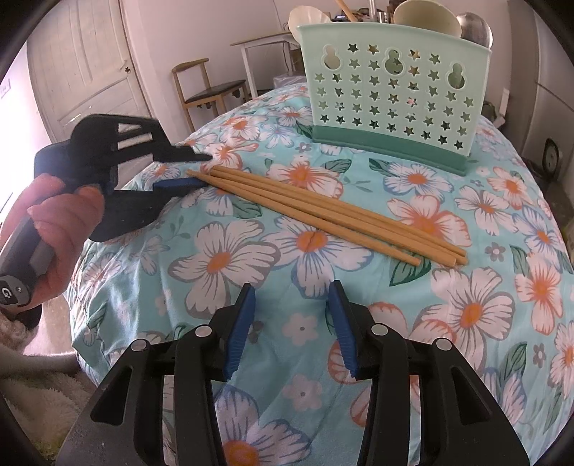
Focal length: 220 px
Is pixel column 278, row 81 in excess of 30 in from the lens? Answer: yes
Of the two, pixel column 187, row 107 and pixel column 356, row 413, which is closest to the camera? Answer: Pixel column 356, row 413 is the nearer one.
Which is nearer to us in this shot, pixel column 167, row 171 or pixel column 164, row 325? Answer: Going with pixel column 164, row 325.
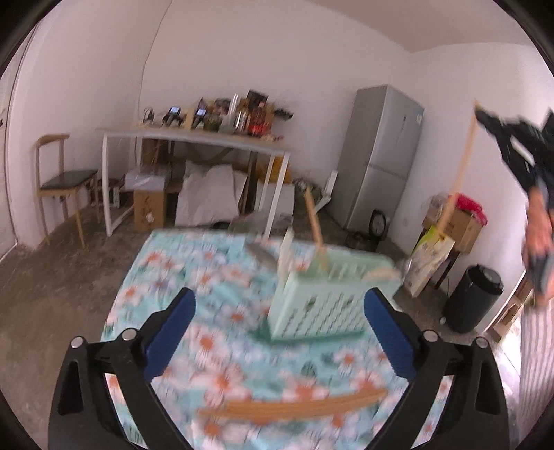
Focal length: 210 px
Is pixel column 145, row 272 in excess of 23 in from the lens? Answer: no
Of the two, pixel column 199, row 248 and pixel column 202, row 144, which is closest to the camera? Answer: Pixel column 199, row 248 is the nearer one.
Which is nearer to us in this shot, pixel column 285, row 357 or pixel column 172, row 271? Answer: Going with pixel column 285, row 357.
